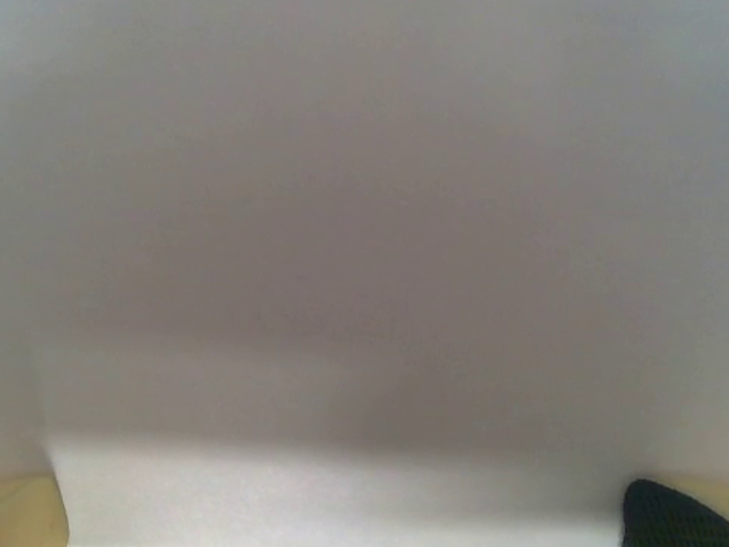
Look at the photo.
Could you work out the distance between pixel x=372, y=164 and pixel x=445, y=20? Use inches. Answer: Approx. 0.7 inches.
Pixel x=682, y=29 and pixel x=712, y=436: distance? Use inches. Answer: Approx. 2.2 inches.
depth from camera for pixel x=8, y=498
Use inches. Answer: Approx. 3.1 inches.
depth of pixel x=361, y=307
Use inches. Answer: Approx. 3.2 inches.
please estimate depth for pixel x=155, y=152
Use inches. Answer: Approx. 2.9 inches.
